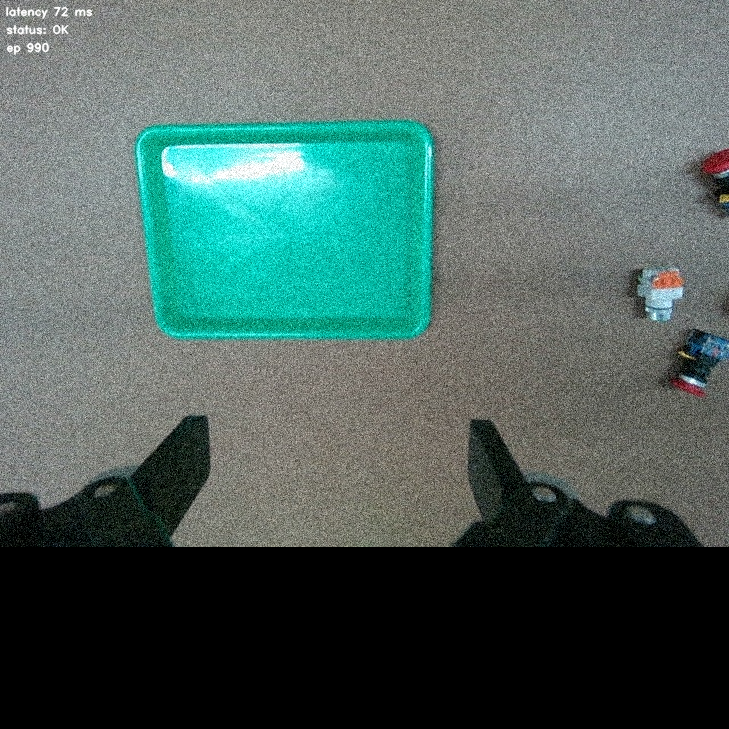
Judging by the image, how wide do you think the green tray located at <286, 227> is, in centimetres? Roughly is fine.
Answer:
34
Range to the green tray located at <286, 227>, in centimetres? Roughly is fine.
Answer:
54
